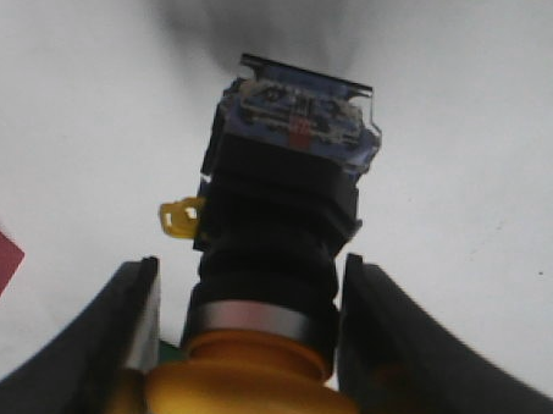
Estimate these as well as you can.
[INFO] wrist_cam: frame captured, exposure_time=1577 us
What depth does the camera see the surface at (410,95) at, in meters?
0.155 m, roughly.
Checking: how far is the surface at (521,226) from my camera right now, in meters?
That's 0.180 m.
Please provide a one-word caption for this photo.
Gripper
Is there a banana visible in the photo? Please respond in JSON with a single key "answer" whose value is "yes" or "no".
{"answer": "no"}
Guess how far the surface at (393,299) is from the lens. Measure in meters.
Around 0.098 m.
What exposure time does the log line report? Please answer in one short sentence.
The log line reports an exposure time of 1577 us.
Distance from camera: which is greater, the surface at (165,406) or the point near (276,231)?
Farther: the point near (276,231)
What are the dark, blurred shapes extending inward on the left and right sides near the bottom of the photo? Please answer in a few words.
The gripper's fingers
